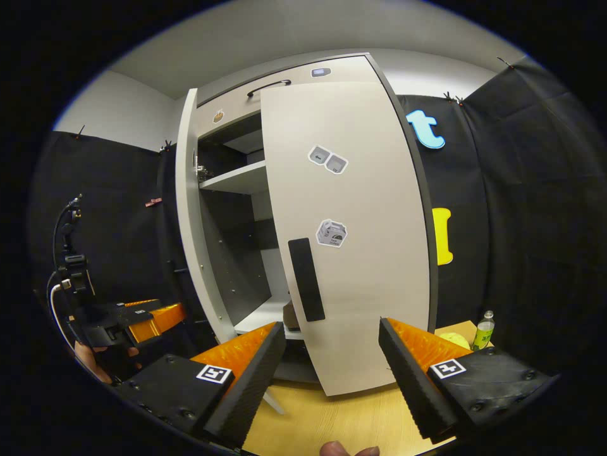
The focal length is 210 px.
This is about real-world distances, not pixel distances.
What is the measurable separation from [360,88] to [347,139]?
15.4 cm

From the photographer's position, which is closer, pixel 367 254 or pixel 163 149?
pixel 367 254

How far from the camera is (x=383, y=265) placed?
0.32m

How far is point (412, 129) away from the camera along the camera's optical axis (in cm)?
84.1

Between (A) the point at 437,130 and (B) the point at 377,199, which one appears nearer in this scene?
(B) the point at 377,199

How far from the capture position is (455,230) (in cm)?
82.1

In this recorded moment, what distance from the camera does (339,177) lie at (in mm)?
319

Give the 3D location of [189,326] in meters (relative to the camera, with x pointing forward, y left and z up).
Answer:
(0.968, 0.727, -0.670)

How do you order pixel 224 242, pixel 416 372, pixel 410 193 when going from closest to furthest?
pixel 416 372
pixel 410 193
pixel 224 242

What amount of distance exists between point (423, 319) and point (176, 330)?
1334 millimetres

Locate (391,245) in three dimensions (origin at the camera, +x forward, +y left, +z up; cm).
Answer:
(31.6, -14.8, -3.3)

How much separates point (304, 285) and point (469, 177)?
106.9 cm

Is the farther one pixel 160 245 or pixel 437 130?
pixel 160 245

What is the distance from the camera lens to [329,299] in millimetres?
328

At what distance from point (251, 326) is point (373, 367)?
1.131 ft

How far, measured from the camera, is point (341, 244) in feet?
1.06

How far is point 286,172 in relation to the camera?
324 mm

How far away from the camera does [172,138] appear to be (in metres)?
1.07

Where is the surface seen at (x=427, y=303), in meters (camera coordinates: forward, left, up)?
(0.311, -0.236, -0.165)

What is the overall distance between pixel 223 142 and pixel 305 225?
0.42 meters

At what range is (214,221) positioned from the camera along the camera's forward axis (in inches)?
20.42

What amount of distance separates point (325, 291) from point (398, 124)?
0.38m

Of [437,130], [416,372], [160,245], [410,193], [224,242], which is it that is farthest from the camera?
[160,245]
